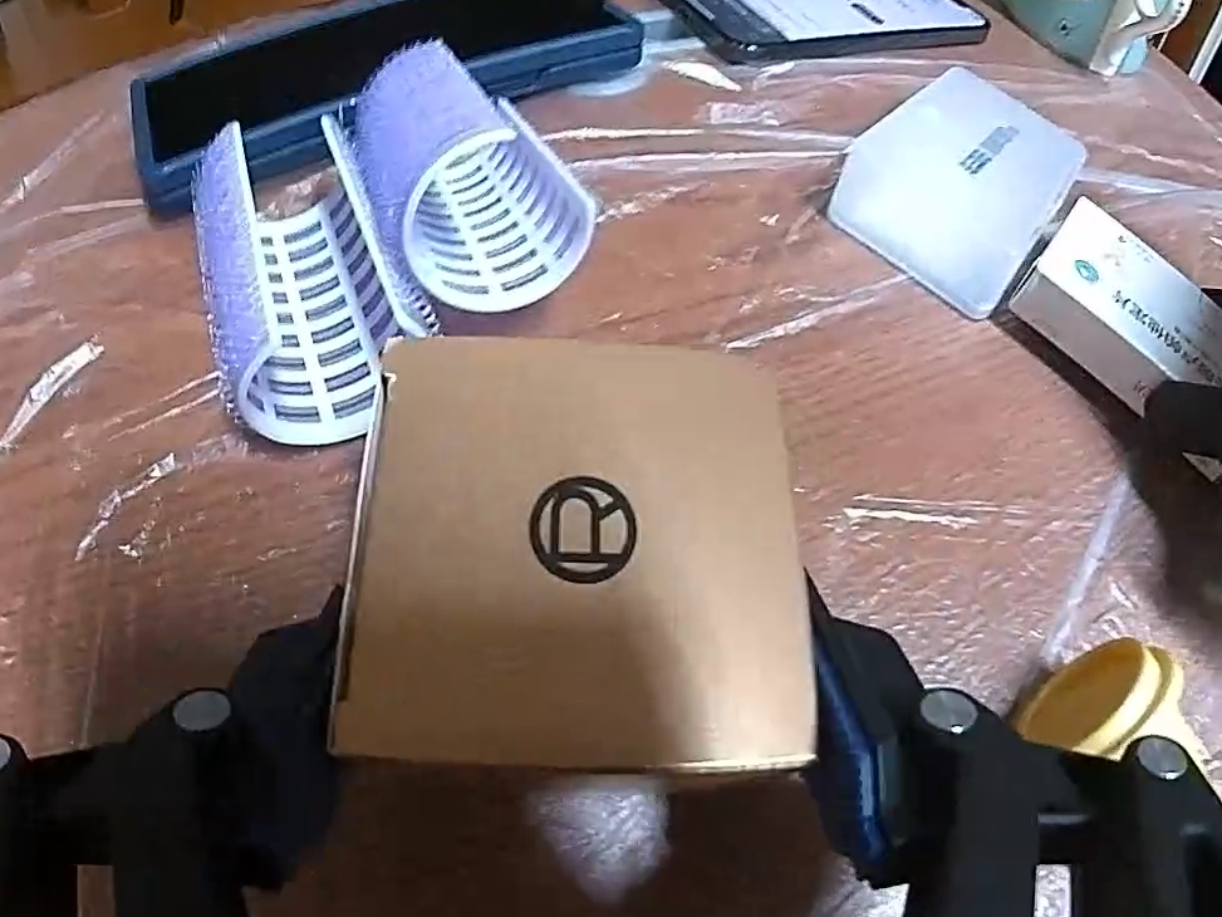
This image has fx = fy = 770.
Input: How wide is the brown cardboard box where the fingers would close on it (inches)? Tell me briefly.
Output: The real width of the brown cardboard box is roughly 2.1 in.
